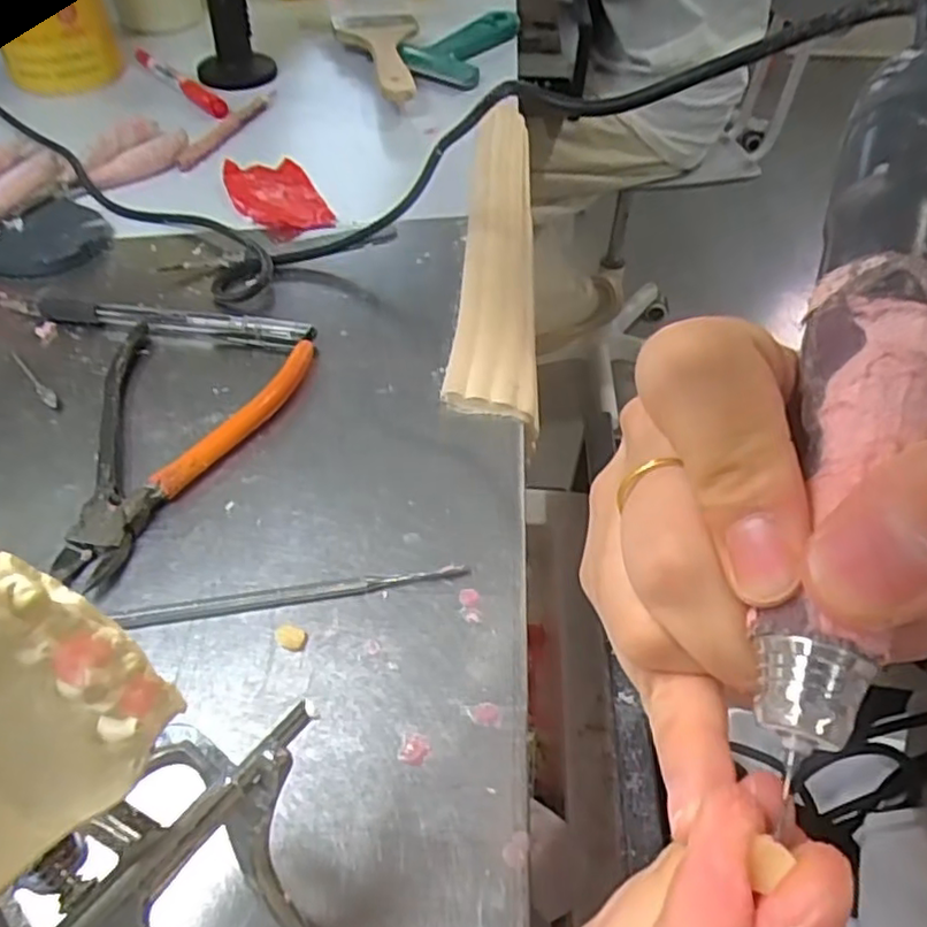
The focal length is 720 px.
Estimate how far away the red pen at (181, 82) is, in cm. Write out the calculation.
Edge pixels: (135, 48), (227, 115)
Actual size across the line of sight ≈ 8.6 cm
Apparent size = √((227 - 135)² + (115 - 48)²) = 114 px
Depth = focal length · actual size / apparent size = 720 · 8.6 / 114 = 54.3 cm
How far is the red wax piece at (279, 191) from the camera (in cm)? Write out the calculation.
Edge pixels: (224, 162), (335, 225)
Actual size across the line of sight ≈ 7.7 cm
Apparent size = √((335 - 224)² + (225 - 162)²) = 128 px
Depth = focal length · actual size / apparent size = 720 · 7.7 / 128 = 43.3 cm
